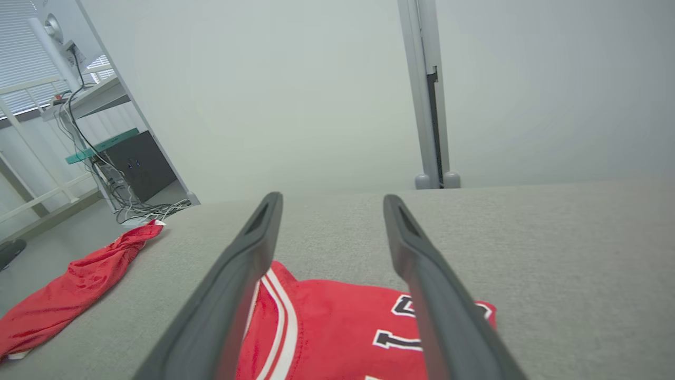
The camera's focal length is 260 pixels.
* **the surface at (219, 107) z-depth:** 84 centimetres
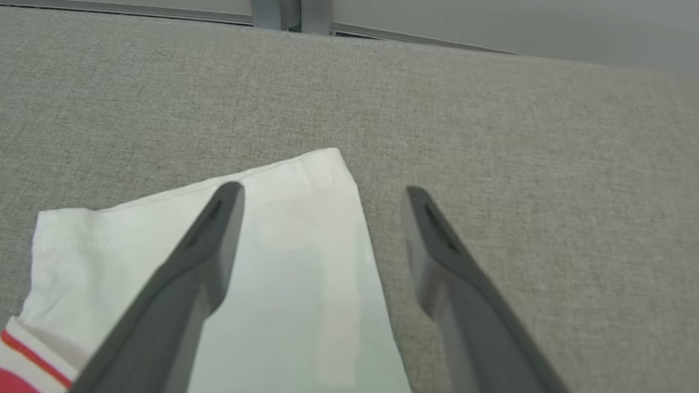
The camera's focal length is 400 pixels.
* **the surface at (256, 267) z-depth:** 16 centimetres
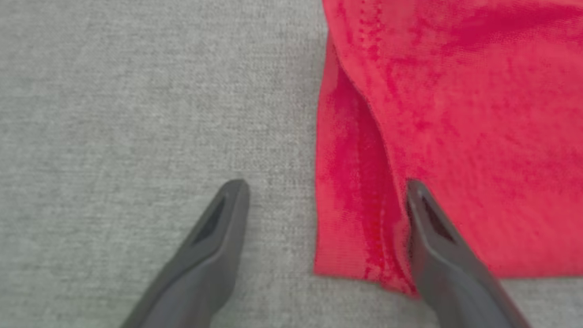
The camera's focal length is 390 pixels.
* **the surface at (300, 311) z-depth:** 9 centimetres
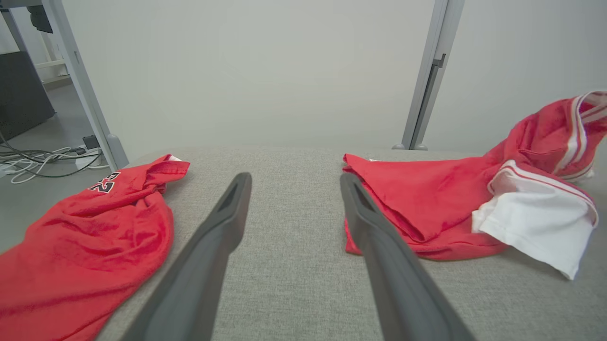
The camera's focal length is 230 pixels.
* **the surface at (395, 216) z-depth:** 24 centimetres
